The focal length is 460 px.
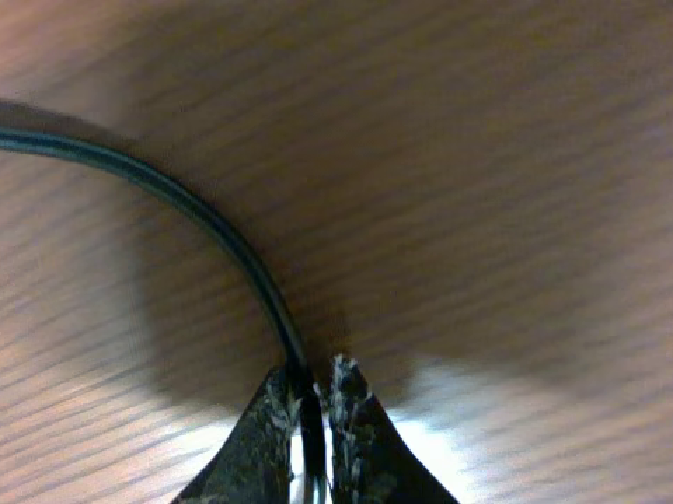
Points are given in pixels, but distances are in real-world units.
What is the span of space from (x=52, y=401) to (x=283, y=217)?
0.068 m

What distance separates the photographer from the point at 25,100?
83 mm

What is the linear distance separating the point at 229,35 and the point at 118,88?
0.93 inches

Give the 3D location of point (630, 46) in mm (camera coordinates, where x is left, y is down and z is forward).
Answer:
(-52, -37, 85)

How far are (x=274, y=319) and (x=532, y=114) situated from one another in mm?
63

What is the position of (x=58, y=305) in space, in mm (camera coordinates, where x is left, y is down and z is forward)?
(60, 12, 93)

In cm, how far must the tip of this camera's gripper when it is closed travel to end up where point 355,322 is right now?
2.3

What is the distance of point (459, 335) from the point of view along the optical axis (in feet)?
0.316

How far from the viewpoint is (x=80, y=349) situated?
95 millimetres

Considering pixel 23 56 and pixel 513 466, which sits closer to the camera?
pixel 23 56

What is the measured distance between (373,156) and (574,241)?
4.3 cm

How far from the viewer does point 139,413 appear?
0.324 ft

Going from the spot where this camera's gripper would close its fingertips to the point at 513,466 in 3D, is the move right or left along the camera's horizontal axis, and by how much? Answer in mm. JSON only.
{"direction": "right", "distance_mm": 47}

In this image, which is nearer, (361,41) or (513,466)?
(361,41)

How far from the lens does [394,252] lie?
0.302ft

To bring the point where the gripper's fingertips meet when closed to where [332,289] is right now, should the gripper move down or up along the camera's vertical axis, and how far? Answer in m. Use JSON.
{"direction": "up", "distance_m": 0.027}

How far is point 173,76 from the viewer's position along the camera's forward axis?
0.273 ft

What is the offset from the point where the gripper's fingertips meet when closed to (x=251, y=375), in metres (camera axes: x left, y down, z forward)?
(0.011, -0.008, 0.003)

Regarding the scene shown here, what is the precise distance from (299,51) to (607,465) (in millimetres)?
109

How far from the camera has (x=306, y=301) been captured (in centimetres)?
9.4

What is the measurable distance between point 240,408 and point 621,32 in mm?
104

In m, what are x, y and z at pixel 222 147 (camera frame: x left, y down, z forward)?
(0.022, -0.020, 0.087)

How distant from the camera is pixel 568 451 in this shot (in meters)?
0.103

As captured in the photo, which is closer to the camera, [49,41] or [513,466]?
[49,41]

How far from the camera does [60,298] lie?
3.64 inches
